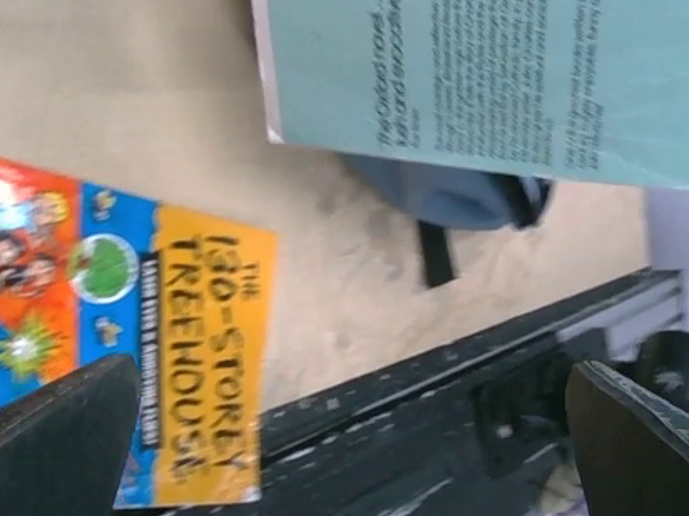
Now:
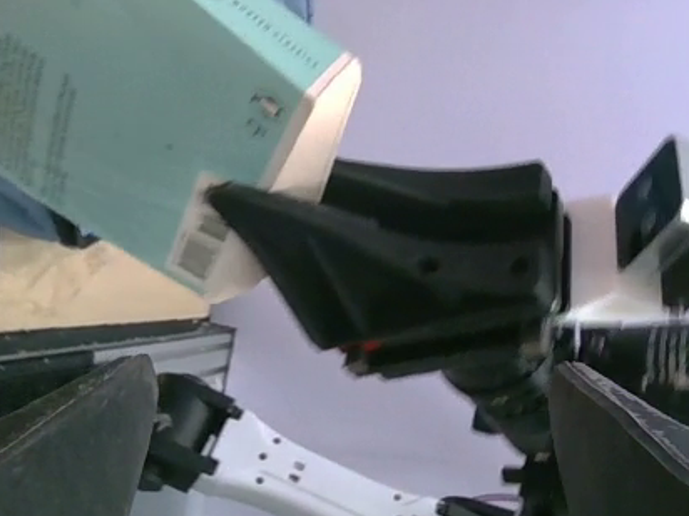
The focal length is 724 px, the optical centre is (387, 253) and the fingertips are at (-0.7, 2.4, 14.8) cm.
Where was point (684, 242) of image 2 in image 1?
out of view
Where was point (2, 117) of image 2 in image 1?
[499, 80]
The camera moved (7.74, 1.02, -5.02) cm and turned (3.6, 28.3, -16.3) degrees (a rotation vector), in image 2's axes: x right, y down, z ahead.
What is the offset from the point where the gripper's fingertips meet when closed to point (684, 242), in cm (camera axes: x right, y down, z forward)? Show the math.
Match in image 1: out of view, so can't triangulate
Estimated depth ≈ 24.2 cm
Right of the camera = (x − centre x) × depth ÷ focal length = (684 − 387) × 24.2 ÷ 724 = 9.9 cm
Down from the camera = (y − centre y) × depth ÷ focal length = (242 − 253) × 24.2 ÷ 724 = -0.4 cm
Offset = (right, down, depth) − fingertips = (9.9, -0.4, 24.2) − (-0.7, 2.4, 14.8) = (10.6, -2.8, 9.4) cm
Between the fingers? no
